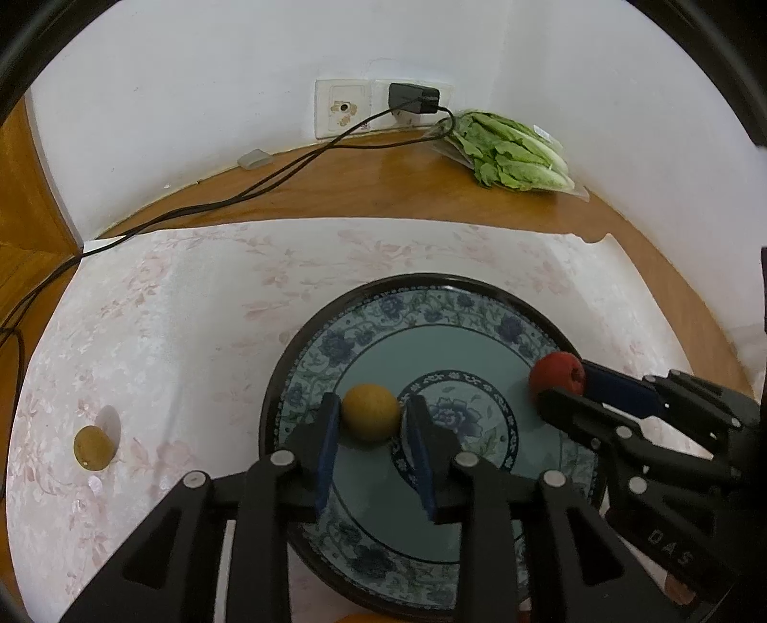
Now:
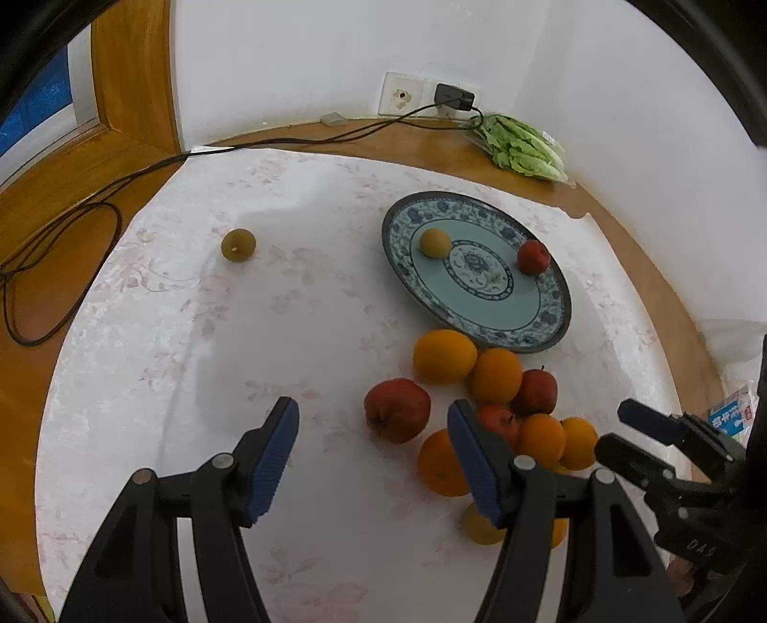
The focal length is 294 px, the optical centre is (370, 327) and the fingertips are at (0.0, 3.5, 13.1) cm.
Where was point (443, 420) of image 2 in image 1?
out of view
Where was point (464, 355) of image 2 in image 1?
out of view
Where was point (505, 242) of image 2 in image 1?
[505, 348]
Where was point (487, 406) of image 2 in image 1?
out of view
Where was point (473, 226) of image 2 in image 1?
[449, 331]
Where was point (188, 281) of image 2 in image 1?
[67, 486]
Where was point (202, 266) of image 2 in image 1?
[75, 466]
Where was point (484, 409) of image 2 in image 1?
out of view
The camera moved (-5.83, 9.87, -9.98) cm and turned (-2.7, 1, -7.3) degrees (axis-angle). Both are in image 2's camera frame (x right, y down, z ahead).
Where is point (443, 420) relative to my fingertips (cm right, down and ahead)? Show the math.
Same point in image 1: out of view, so can't triangulate
Depth: about 16.1 cm
Right of the camera: about 4.2 cm
Down from the camera: about 5.3 cm
From the fingertips = (right, down, depth) - fingertips = (4.2, 5.3, 16.1) - (0.0, 3.5, 13.1) = (4.2, 1.8, 3.0) cm
Is that point where the fingertips would close? no
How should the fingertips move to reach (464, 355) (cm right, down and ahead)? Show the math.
Same point in image 1: out of view, so can't triangulate
Depth: about 15.6 cm
Right of the camera: about 5.2 cm
Down from the camera: about 1.5 cm
From the fingertips = (right, down, depth) - fingertips = (5.2, 1.5, 15.6) - (0.0, 3.5, 13.1) = (5.2, -2.0, 2.5) cm
Is that point where the fingertips would close? no
